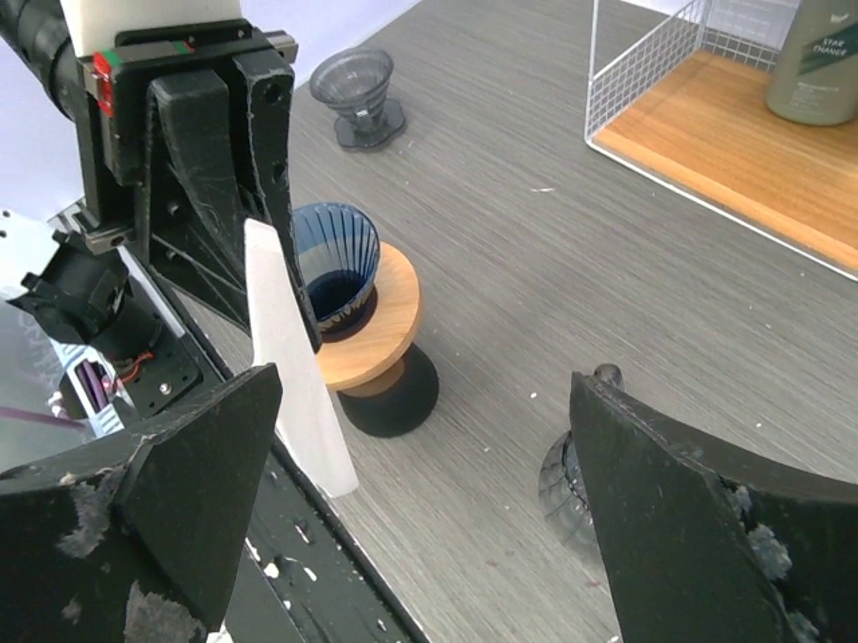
Align with the round wooden stand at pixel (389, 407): left or right?
Answer: Pretty sure it's left.
How far does the arm still need to advance before the fingertips are even with the round wooden stand in millimetres?
Answer: The round wooden stand: 136 mm.
